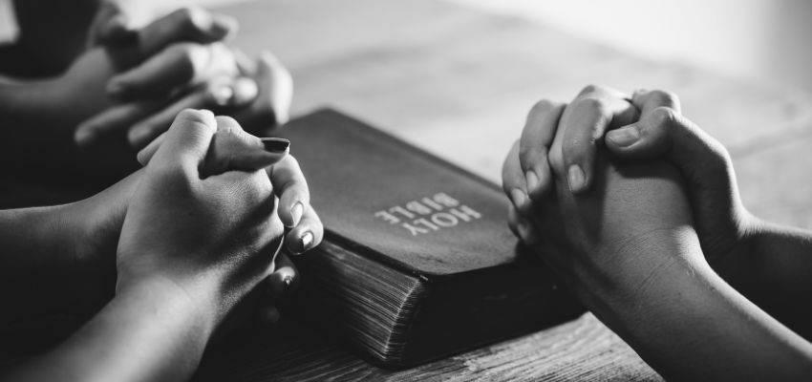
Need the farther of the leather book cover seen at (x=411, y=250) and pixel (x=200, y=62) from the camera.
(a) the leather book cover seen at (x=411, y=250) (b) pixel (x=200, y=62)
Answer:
(b) pixel (x=200, y=62)
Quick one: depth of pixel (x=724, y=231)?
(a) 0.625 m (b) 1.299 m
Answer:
(a) 0.625 m
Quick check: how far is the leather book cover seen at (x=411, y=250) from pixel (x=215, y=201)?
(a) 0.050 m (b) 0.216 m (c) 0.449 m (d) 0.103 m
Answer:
(d) 0.103 m
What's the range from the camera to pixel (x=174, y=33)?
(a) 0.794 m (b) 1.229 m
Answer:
(a) 0.794 m
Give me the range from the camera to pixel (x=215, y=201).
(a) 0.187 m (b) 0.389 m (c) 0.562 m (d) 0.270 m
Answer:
(c) 0.562 m
